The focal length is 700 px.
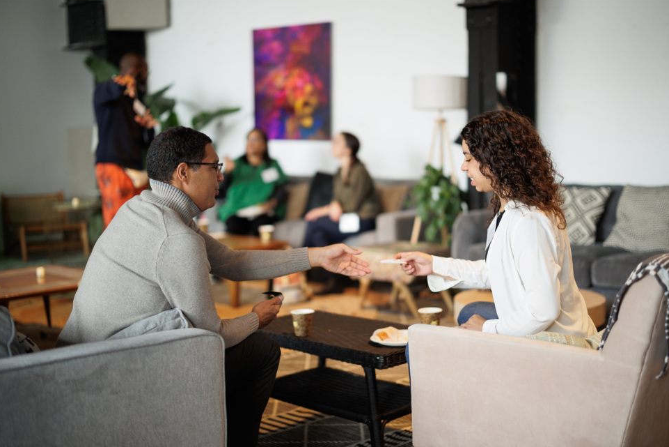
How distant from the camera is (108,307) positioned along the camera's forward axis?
1.98 meters

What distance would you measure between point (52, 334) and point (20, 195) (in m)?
4.26

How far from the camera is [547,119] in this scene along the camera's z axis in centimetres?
536

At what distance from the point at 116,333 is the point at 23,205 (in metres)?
6.50

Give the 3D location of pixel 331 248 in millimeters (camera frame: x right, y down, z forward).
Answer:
(-11, 95, 2631)

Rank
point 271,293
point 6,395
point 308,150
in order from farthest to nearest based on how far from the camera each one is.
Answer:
point 308,150
point 271,293
point 6,395

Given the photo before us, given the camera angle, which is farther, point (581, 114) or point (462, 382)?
point (581, 114)

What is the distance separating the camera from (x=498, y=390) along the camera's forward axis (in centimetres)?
190

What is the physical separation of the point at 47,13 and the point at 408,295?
6.16 metres

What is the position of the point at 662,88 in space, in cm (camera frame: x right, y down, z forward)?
(227, -93, 481)

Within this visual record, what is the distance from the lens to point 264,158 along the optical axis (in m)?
6.35

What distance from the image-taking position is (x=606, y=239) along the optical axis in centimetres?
456

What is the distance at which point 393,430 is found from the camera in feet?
9.20

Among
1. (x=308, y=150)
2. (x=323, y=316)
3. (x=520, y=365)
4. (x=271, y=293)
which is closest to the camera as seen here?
(x=520, y=365)

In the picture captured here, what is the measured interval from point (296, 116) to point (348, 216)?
67.4 inches

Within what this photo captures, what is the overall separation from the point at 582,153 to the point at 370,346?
11.0 feet

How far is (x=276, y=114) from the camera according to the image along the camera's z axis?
709 centimetres

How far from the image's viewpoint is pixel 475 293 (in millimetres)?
3734

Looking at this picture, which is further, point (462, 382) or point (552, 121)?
point (552, 121)

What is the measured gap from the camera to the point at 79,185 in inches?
336

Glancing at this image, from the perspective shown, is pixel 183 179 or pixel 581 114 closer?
pixel 183 179

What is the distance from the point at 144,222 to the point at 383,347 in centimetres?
99

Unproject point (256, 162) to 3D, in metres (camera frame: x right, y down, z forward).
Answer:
(-0.71, -0.55, 6.36)
